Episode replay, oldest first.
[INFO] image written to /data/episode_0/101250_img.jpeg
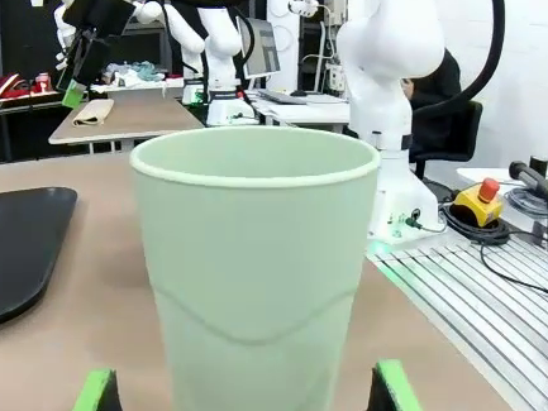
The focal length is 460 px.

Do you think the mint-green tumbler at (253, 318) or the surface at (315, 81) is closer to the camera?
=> the mint-green tumbler at (253, 318)
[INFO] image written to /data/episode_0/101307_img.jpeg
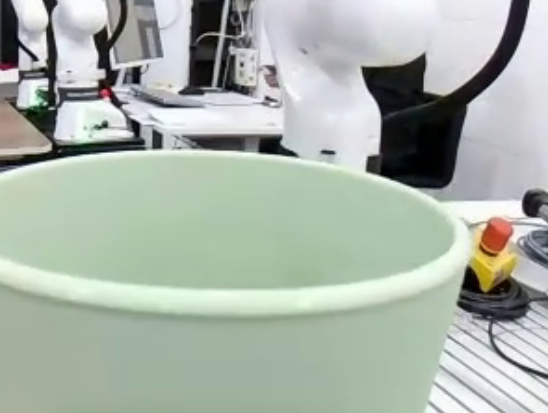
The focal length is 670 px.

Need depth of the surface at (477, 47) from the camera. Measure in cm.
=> 302 centimetres
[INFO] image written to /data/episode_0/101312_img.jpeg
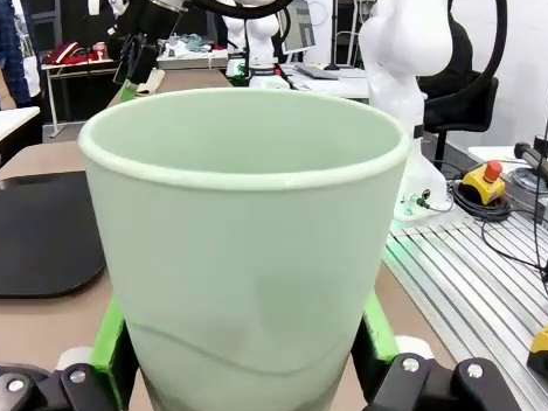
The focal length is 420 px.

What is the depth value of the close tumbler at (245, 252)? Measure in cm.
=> 7 centimetres
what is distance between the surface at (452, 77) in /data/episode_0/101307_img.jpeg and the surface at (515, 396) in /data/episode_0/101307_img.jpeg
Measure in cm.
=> 275 centimetres
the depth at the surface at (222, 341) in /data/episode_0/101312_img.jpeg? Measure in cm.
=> 9 centimetres
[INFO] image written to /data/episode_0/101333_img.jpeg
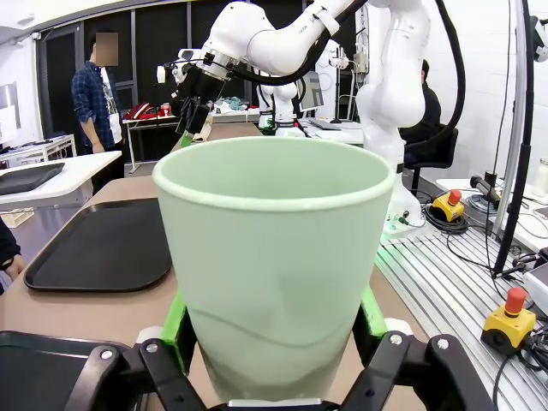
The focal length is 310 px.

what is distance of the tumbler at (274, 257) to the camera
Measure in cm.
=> 7 centimetres
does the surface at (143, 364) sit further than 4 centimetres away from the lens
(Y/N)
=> Y
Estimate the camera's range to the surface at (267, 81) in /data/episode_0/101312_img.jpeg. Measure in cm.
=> 180 centimetres
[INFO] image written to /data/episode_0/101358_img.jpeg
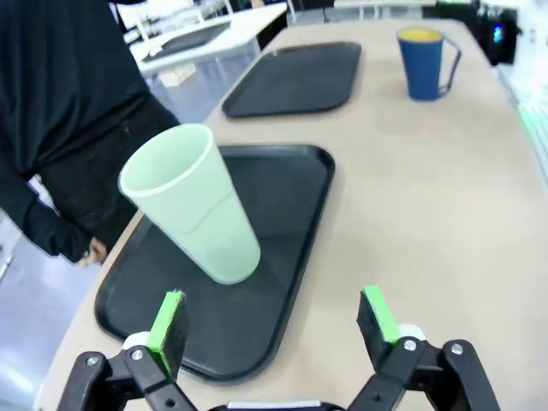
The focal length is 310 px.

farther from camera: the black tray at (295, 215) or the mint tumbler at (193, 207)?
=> the black tray
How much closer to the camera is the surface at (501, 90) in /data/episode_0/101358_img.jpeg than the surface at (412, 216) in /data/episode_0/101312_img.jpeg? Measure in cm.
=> 37 centimetres
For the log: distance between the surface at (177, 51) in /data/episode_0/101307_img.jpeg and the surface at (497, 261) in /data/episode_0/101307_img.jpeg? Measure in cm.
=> 253 centimetres
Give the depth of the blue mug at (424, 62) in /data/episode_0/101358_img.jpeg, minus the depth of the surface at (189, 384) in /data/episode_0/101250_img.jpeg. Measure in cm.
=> 25 centimetres
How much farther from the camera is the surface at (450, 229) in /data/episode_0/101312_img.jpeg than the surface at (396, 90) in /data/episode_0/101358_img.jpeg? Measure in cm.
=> 31 centimetres
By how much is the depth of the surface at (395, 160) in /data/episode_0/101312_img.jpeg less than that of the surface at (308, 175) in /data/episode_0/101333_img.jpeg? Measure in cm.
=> 5 centimetres
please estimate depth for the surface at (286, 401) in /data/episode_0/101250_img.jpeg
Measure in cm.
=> 15 centimetres
